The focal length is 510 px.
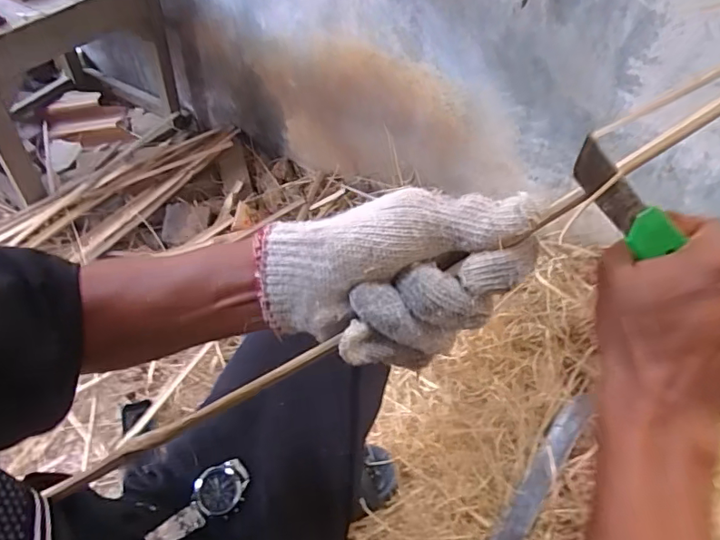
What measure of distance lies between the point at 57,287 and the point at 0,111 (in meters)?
0.862

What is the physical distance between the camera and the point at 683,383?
0.251 meters

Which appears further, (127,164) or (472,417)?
(127,164)

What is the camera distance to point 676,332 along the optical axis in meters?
0.249

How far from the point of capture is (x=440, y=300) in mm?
246

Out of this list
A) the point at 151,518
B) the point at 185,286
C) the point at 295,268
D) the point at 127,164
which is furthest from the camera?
the point at 127,164

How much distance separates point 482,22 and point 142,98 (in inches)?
42.17

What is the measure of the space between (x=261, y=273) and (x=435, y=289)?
0.095m

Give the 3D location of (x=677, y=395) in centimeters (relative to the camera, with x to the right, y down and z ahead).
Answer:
(14.8, 5.8, 25.1)

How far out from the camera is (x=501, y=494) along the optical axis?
73.0 cm

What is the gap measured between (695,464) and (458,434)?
580mm

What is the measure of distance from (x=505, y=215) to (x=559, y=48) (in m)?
0.670

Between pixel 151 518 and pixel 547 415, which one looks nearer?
pixel 151 518

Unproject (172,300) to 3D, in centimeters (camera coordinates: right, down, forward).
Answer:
(-11.7, 1.9, 31.5)

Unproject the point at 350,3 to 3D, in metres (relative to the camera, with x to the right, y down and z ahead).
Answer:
(-0.019, -0.484, 0.911)

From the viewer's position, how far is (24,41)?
89.9 cm

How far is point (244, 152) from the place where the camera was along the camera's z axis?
1273mm

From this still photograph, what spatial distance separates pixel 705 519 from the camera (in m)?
0.233

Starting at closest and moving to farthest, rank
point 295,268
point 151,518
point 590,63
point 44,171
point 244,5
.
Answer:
1. point 295,268
2. point 151,518
3. point 590,63
4. point 244,5
5. point 44,171

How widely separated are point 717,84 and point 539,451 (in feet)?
1.843

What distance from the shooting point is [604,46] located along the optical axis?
751 millimetres

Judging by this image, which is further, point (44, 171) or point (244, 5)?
point (44, 171)

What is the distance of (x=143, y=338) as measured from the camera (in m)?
0.336
